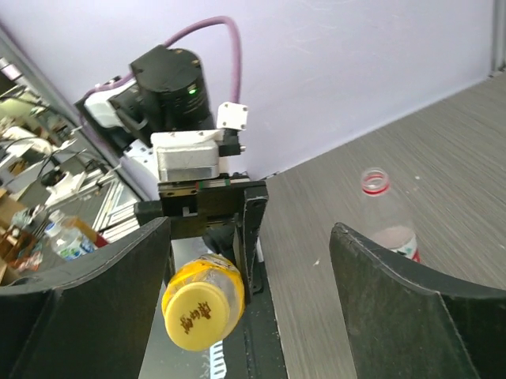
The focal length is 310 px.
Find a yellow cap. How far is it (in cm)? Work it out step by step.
Location: (198, 312)
Edges: (181, 348), (211, 284)
Apparent size = √((211 - 181)² + (348 - 284)²) = 71 px
True size ≈ 3.3 cm
Depth = focal length · true size / apparent size = 310 · 3.3 / 71 = 14.4 cm
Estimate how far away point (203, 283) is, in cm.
15.7
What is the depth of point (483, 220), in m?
0.497
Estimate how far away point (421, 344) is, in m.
0.068
